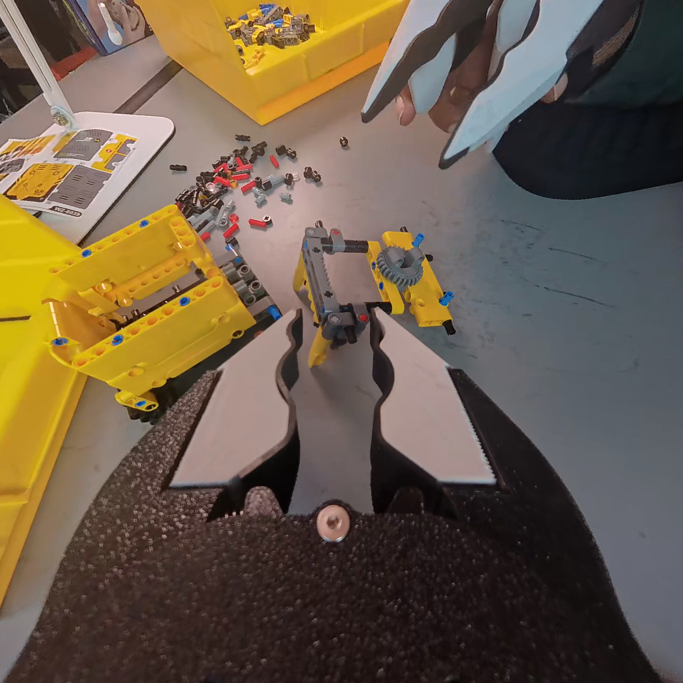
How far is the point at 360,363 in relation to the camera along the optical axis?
188 millimetres

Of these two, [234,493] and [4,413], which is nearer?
[234,493]

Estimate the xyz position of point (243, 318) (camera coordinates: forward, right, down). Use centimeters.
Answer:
(15.7, -5.4, -1.2)

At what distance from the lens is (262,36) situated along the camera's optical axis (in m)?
0.386

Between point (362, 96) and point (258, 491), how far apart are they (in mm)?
407

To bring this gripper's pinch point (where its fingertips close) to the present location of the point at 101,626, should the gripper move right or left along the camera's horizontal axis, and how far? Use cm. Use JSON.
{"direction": "left", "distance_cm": 3.4}

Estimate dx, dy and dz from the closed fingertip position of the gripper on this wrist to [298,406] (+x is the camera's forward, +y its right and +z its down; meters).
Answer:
(0.026, -0.027, 0.055)

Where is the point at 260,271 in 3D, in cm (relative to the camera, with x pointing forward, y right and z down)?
(22.9, -6.5, -5.6)

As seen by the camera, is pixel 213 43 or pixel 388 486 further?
pixel 213 43

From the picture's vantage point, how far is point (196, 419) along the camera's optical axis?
0.251 feet

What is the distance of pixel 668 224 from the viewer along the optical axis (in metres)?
0.211

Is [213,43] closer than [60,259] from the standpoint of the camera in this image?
No

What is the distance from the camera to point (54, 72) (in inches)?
55.48

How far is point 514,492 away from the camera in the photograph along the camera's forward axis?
0.061 metres

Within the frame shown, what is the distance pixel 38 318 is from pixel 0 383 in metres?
0.038

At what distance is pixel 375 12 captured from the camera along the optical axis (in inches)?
11.51

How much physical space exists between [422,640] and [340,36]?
0.423 meters

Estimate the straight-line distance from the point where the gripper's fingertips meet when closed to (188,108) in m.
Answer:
0.381

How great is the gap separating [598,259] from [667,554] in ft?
0.575

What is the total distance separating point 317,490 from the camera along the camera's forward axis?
15.8 cm

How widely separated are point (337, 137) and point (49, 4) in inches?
96.22

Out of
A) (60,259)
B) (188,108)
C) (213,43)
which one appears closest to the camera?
(60,259)

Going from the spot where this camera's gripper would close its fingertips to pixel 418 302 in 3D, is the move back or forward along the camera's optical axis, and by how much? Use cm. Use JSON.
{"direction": "forward", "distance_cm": 2.0}

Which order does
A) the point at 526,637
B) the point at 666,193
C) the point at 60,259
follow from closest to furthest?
the point at 526,637, the point at 60,259, the point at 666,193

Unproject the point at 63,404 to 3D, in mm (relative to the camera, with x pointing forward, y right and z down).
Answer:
(162, -158, 36)

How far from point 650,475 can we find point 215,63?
0.486 metres

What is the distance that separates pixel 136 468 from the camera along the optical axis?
6.5 cm
